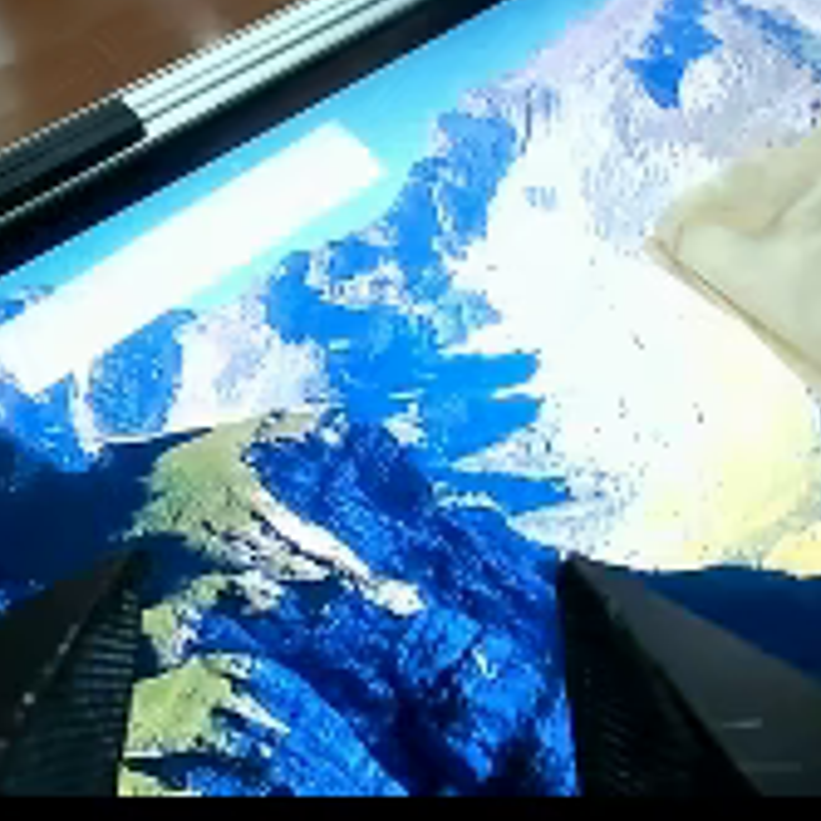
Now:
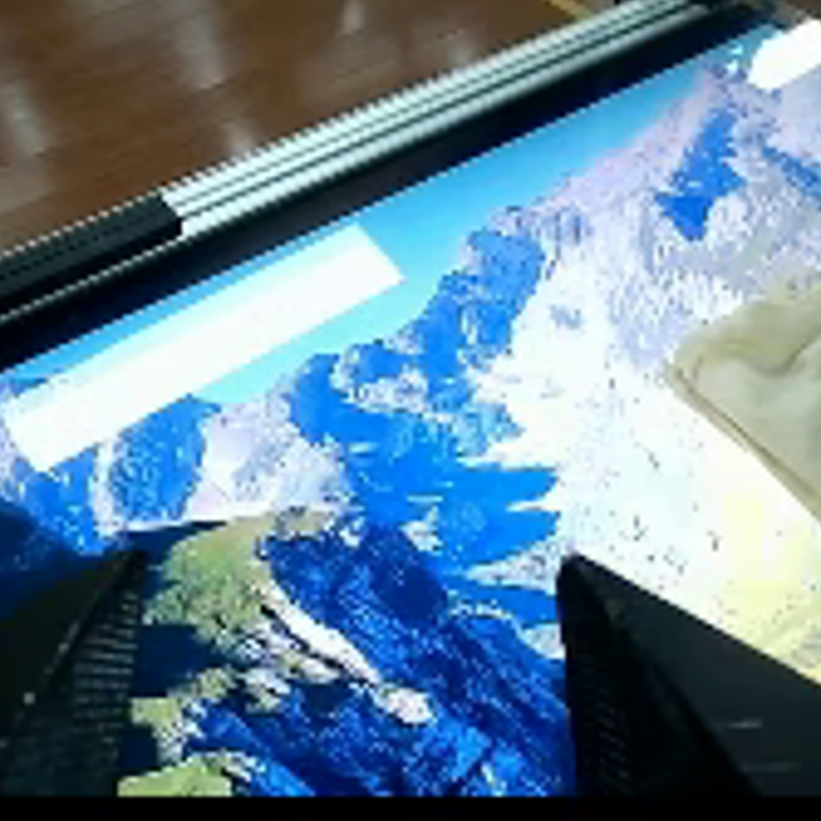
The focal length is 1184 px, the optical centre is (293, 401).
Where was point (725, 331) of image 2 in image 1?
[705, 197]
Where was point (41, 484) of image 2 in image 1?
[20, 404]
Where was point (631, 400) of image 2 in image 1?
[611, 277]
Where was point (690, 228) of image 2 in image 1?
[664, 95]
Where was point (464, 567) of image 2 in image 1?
[450, 458]
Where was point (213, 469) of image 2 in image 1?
[193, 377]
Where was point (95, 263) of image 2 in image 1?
[57, 173]
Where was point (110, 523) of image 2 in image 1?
[92, 439]
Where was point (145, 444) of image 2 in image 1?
[121, 356]
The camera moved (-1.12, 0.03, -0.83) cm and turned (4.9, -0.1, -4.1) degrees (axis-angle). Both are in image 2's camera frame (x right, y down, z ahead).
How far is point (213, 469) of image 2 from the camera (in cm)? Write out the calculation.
Match in image 1: (193, 377)
Lens distortion: small
Without the rotation = (193, 377) rotated by (-4.9, 0.1, 4.1) degrees = (193, 471)
Shift in x = 193 - 213 = -20 px
Pixels from centre = 193 - 293 = -100 px
Depth = (focal length · move right - pixels from centre · move ahead) / shift = (1184 · (-1.12) - (-100) · (-0.83)) / (-20) = (-1326.08 - 83) / (-20) = -1409.08 / (-20) = 70.5 cm
